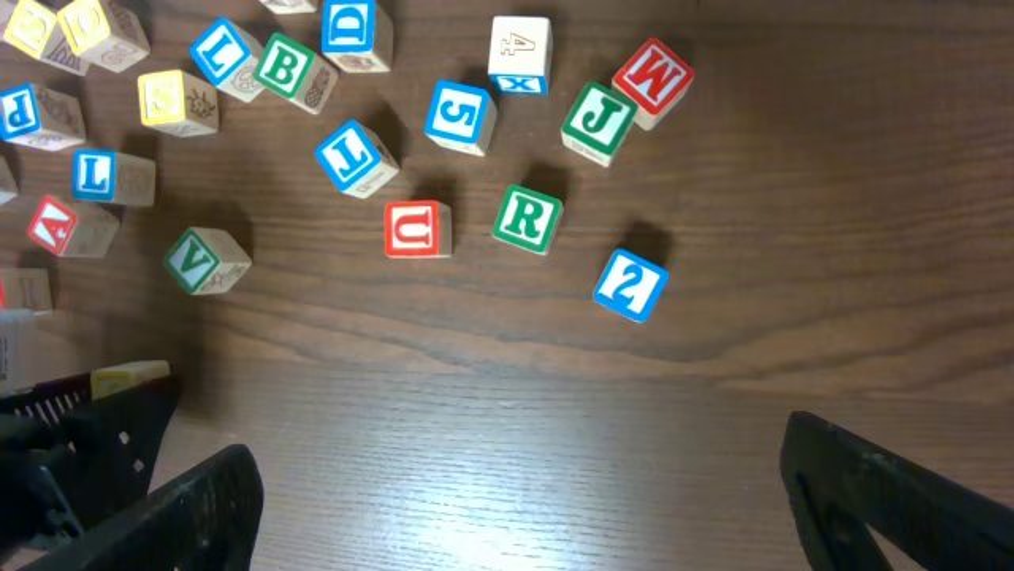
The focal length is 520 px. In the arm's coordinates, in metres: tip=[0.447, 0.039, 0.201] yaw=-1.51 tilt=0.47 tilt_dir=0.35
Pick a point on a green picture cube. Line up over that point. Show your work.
Green picture cube: at (526, 224)
Spot straight below the gripper: (556, 350)
Error right in the picture ≈ -0.014 m
Error up in the picture ≈ 0.070 m
Picture right, in the arm's axes = (cos(yaw), sin(yaw)) = (cos(-1.51), sin(-1.51)) = (0.061, -0.998)
Picture up, in the arm's axes = (-sin(yaw), cos(yaw)) = (0.998, 0.061)
Move = error right * picture right + error up * picture up = -0.014 * (0.061, -0.998) + 0.070 * (0.998, 0.061) = (0.069, 0.018) m
Target = tip + move = (0.447, 0.039) + (0.069, 0.018) = (0.516, 0.057) m
Length of the move = sqrt(0.069^2 + 0.018^2) = 0.071 m
Lined up before moving (within 0.02 m)? 0.071 >= 0.02, so no
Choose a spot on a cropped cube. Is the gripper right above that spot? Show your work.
Cropped cube: at (523, 32)
Spot straight below the gripper: (556, 350)
Error right in the picture ≈ -0.016 m
Error up in the picture ≈ 0.169 m
Picture right, in the arm's axes = (cos(yaw), sin(yaw)) = (cos(-1.51), sin(-1.51)) = (0.061, -0.998)
Picture up, in the arm's axes = (-sin(yaw), cos(yaw)) = (0.998, 0.061)
Move = error right * picture right + error up * picture up = -0.016 * (0.061, -0.998) + 0.169 * (0.998, 0.061) = (0.168, 0.026) m
Target = tip + move = (0.447, 0.039) + (0.168, 0.026) = (0.615, 0.065) m
Length of the move = sqrt(0.168^2 + 0.026^2) = 0.170 m
Lined up (within 0.02 m)? 0.170 >= 0.02, so no
